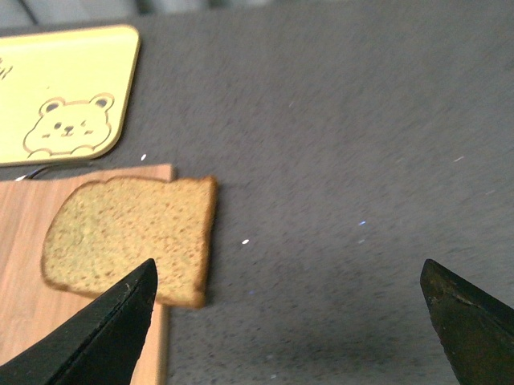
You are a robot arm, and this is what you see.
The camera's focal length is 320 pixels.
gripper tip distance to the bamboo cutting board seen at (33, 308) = 10 inches
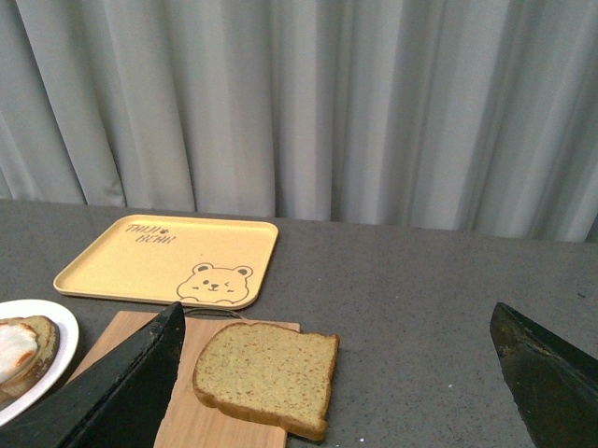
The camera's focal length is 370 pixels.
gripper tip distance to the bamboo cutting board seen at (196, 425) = 13 inches
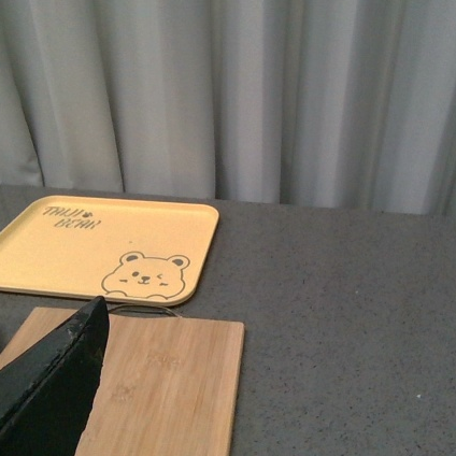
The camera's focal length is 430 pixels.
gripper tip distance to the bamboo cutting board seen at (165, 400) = 13 inches
